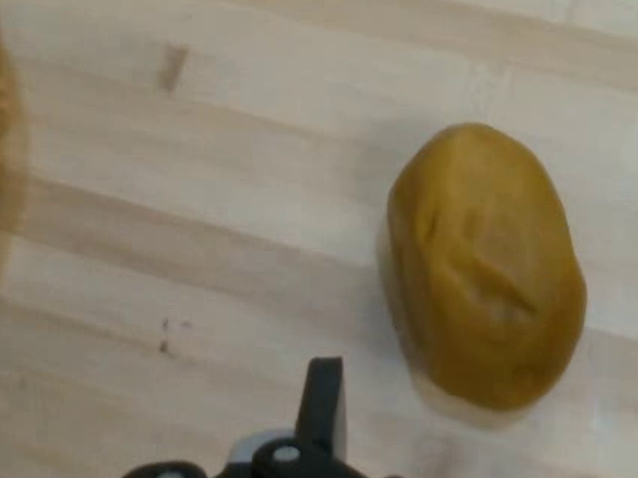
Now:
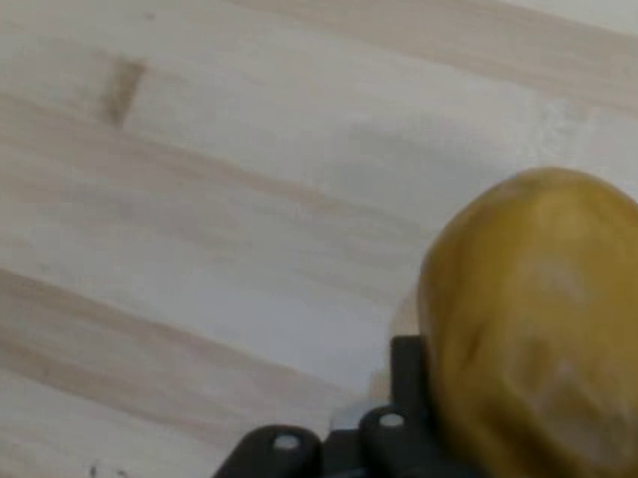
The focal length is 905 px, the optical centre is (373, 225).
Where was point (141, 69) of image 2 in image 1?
[185, 53]
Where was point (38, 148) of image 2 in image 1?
[112, 109]
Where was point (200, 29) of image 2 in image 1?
[226, 24]
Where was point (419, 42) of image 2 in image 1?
[385, 28]
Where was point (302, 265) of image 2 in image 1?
[308, 181]
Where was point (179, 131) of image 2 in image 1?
[214, 94]
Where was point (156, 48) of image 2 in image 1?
[195, 39]
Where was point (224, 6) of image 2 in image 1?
[243, 8]
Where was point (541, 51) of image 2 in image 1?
[472, 31]
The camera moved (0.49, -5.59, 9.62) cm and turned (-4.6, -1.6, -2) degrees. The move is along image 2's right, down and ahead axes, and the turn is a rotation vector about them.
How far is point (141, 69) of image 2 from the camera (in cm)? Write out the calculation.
Same point in image 1: (185, 53)
Lens distortion: small
Without the rotation = (185, 53) rotated by (4.6, 1.6, 2) degrees = (215, -29)
Disparity in y = -29 - 69 = -98 px
Pixels from centre = -29 - 225 = -254 px
Depth = (focal length * move down - pixels from centre * move ahead) / disparity = (905 * (-5.59) - (-254) * 9.62) / (-98) = (-5058.95 - (-2443.48)) / (-98) = -2615.47 / (-98) = 26.7 cm
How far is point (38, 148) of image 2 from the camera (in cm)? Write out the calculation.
Same point in image 1: (112, 109)
Lens distortion: small
Without the rotation = (112, 109) rotated by (4.6, 1.6, 2) degrees = (141, 27)
Disparity in y = 27 - 148 = -121 px
Pixels from centre = 27 - 225 = -198 px
Depth = (focal length * move down - pixels from centre * move ahead) / disparity = (905 * (-5.59) - (-198) * 9.62) / (-121) = (-5058.95 - (-1904.76)) / (-121) = -3154.19 / (-121) = 26.1 cm
